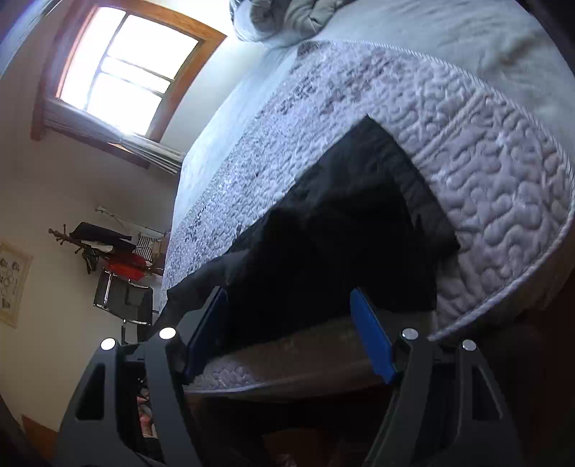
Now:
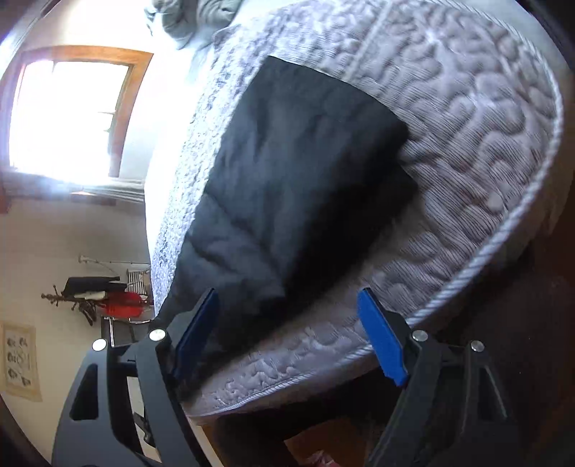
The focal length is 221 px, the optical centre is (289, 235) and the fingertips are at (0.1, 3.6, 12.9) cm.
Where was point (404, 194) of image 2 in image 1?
[451, 249]
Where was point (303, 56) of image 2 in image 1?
[399, 111]
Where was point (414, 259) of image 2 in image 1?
[445, 295]
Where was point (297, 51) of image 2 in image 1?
[394, 104]
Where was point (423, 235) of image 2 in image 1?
[456, 280]
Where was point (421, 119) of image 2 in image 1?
[475, 202]
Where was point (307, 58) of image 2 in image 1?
[402, 114]
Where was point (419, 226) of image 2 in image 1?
[455, 274]
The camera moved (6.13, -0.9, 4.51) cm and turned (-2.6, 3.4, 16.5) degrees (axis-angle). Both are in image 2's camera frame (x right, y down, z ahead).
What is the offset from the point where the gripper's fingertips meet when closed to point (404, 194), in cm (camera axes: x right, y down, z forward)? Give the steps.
In image 1: (451, 249)
Lens distortion: too large to triangulate
Depth: about 12.3 cm
Right of the camera: about 7.2 cm
Down from the camera: about -2.6 cm
From the fingertips = (right, down, depth) - fingertips = (7.2, -2.6, 12.3) - (0.1, 3.6, 12.9) = (7.1, -6.2, -0.6) cm
Between the fingers? no
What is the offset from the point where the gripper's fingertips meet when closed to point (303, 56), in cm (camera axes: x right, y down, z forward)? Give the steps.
In image 1: (399, 111)
Lens distortion: too large to triangulate
Depth: about 18.5 cm
Right of the camera: about 1.6 cm
Down from the camera: about -19.9 cm
From the fingertips = (right, down, depth) - fingertips = (1.6, -19.9, 18.5) - (0.1, 3.6, 12.9) = (1.5, -23.5, 5.6) cm
Between the fingers? no
